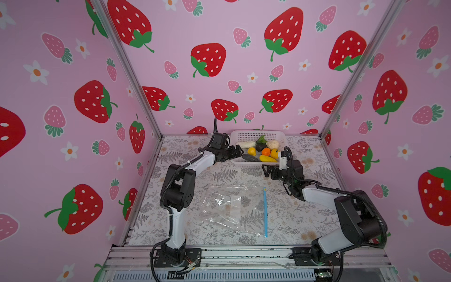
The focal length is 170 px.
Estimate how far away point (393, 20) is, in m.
0.72
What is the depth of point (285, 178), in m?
0.79
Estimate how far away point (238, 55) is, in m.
0.86
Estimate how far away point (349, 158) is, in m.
1.01
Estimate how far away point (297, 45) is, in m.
0.83
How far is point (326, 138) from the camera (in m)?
1.26
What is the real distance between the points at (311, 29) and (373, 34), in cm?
29.0
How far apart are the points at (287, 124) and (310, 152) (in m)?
0.25
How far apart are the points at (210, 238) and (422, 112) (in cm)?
97.4
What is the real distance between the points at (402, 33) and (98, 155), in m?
1.33
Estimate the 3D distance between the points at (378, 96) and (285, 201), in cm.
67.2
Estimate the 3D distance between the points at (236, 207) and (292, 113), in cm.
70.9
